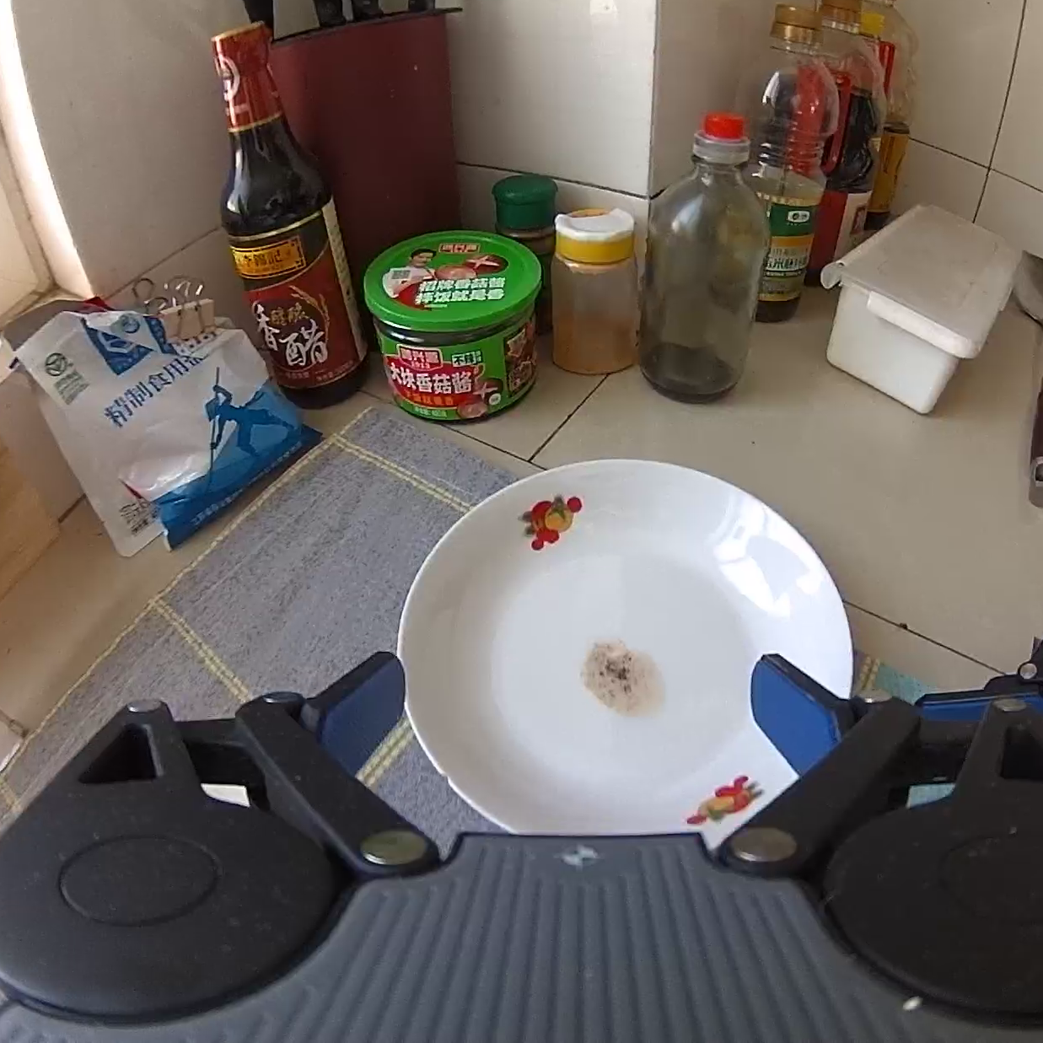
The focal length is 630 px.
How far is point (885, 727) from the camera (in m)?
0.09
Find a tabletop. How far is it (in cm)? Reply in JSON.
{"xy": [882, 487], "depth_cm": 33.7}
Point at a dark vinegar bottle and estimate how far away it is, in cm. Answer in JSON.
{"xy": [283, 234], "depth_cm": 28.8}
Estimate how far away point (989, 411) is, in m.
0.39
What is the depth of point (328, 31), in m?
0.25
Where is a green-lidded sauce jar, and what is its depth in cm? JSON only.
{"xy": [456, 327], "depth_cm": 31.2}
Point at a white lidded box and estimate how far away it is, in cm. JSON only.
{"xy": [916, 310], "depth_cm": 33.0}
